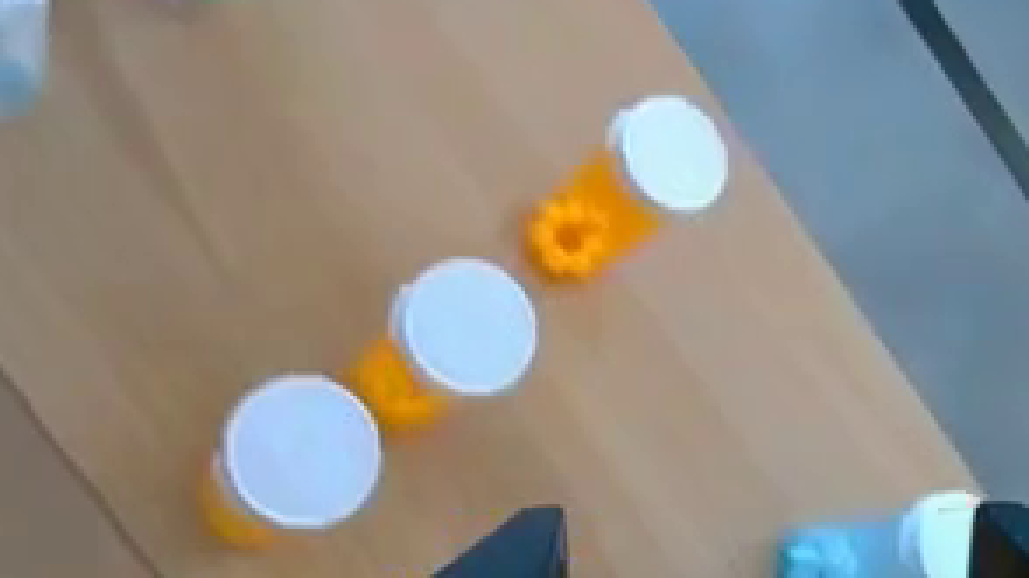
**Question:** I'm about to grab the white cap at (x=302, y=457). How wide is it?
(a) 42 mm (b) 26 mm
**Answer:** (b)

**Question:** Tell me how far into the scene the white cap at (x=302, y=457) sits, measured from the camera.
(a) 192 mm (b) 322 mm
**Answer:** (a)

